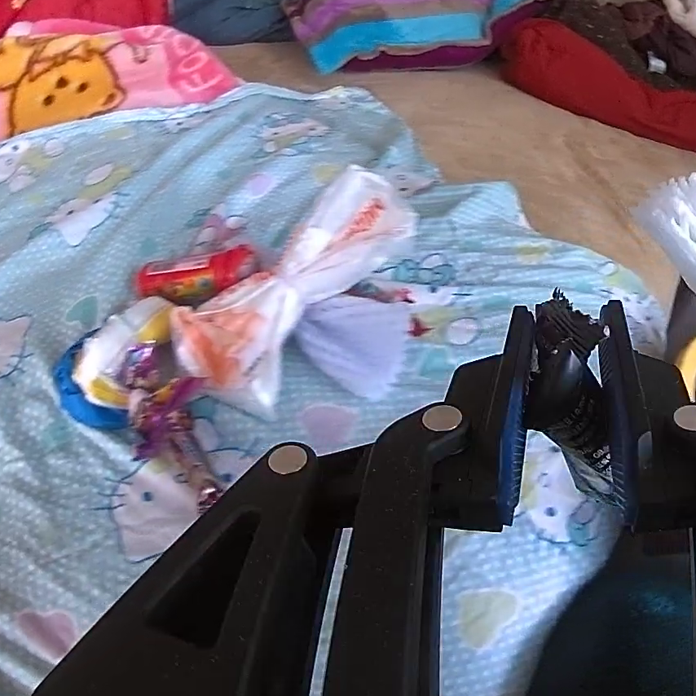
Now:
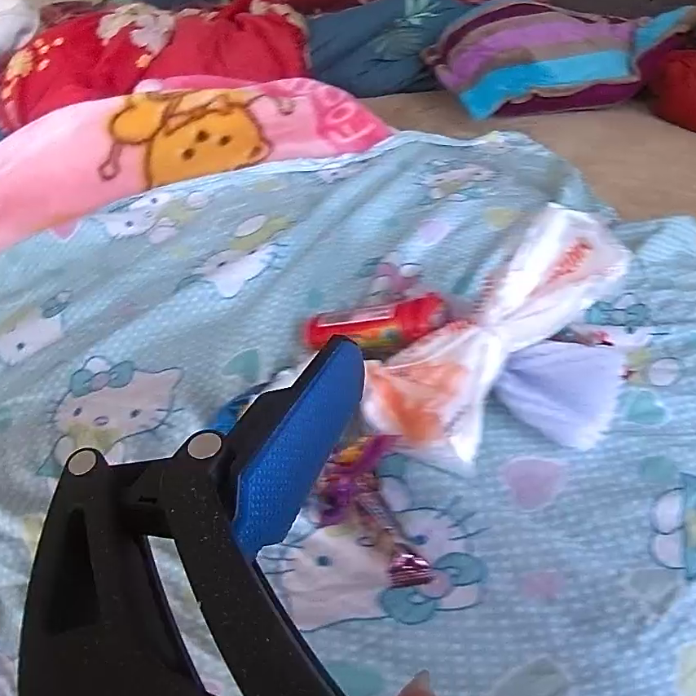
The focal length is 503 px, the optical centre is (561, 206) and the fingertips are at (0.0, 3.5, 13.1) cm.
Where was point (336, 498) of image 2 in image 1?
[150, 433]
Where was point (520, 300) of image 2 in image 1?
[315, 255]
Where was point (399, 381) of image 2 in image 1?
[207, 327]
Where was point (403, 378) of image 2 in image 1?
[210, 324]
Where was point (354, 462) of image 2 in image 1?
[166, 401]
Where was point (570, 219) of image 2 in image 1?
[365, 180]
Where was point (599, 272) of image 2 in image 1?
[387, 232]
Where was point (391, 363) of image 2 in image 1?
[200, 310]
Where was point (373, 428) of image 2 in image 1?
[185, 370]
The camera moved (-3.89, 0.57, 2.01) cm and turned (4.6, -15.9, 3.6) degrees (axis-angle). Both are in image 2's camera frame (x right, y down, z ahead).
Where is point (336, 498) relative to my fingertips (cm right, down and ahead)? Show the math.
In image 1: (150, 433)
Lens distortion: too large to triangulate
Depth ≈ 19.3 cm
Right of the camera ≈ -10.7 cm
Down from the camera ≈ 14.0 cm
From the fingertips = (right, down, depth) - fingertips = (-10.7, 14.0, 19.3) - (0.0, 3.5, 13.1) = (-10.7, 10.5, 6.2) cm
Would the fingertips close on that exact spot? no
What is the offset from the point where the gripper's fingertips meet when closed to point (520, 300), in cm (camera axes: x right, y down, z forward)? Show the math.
In image 1: (315, 255)
Lens distortion: too large to triangulate
Depth ≈ 26.6 cm
Right of the camera = (x - centre x) × depth / focal length = (520 - 561) × 26.6 / 503 = -2.2 cm
Down from the camera = (y - centre y) × depth / focal length = (300 - 206) × 26.6 / 503 = 5.0 cm
From the fingertips = (right, down, depth) - fingertips = (-2.2, 5.0, 26.6) - (0.0, 3.5, 13.1) = (-2.2, 1.5, 13.5) cm
Would the fingertips close on that exact spot? no
